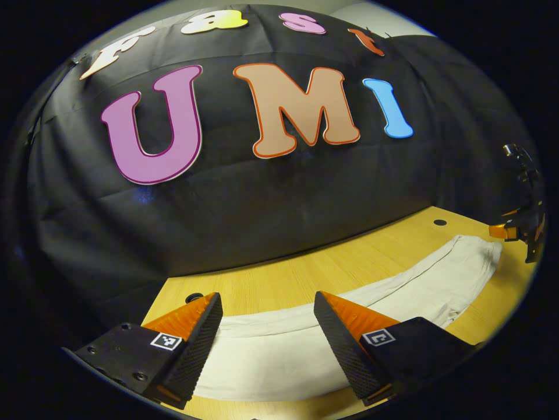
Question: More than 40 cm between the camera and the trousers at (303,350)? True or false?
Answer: False

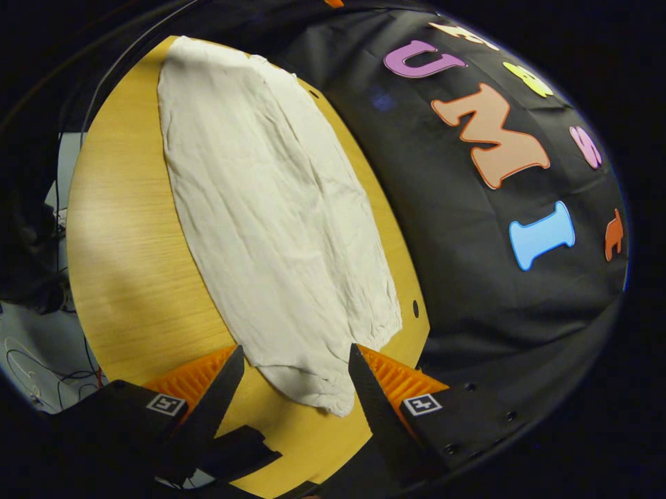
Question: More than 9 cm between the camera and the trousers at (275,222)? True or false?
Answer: True

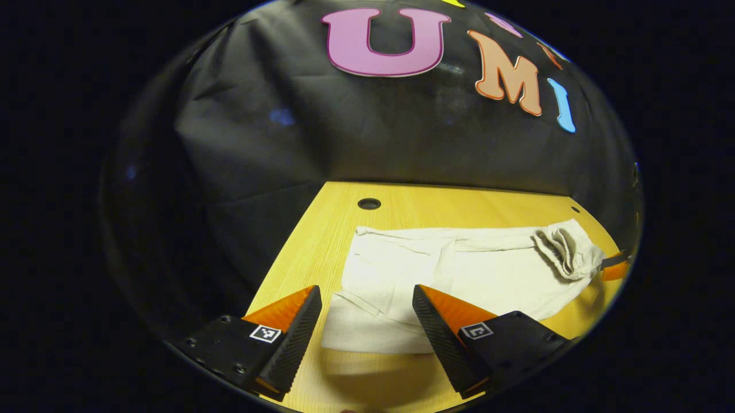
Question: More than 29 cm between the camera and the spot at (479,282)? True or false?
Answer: False

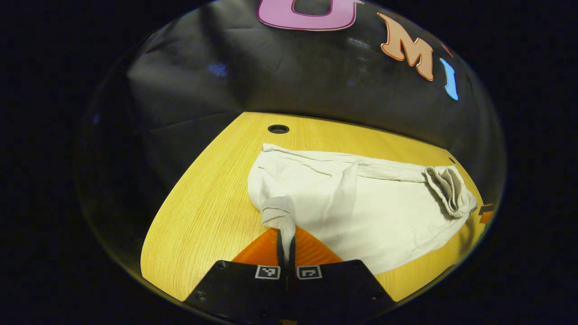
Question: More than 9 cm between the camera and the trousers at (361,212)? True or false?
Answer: True

